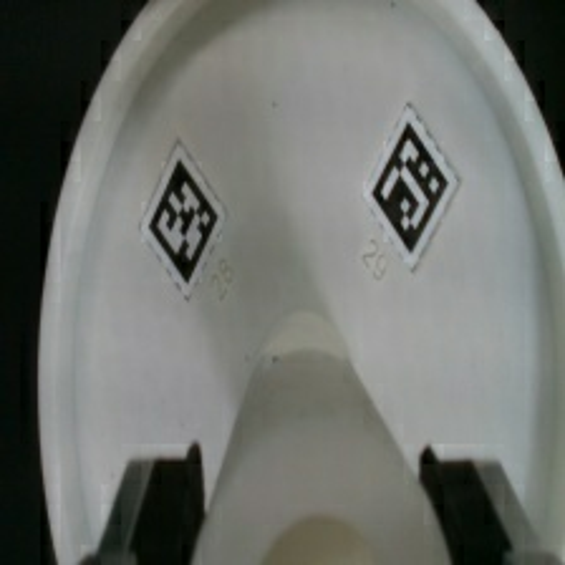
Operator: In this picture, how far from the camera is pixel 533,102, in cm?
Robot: roughly 13.9cm
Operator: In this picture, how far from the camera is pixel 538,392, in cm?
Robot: roughly 15.4cm
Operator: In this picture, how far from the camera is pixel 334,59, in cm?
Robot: roughly 15.4cm
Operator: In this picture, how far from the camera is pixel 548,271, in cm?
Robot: roughly 14.9cm
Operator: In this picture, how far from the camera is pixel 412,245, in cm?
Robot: roughly 15.5cm
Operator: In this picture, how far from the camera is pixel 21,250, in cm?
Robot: roughly 16.8cm
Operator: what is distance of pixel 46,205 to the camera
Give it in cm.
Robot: roughly 16.7cm
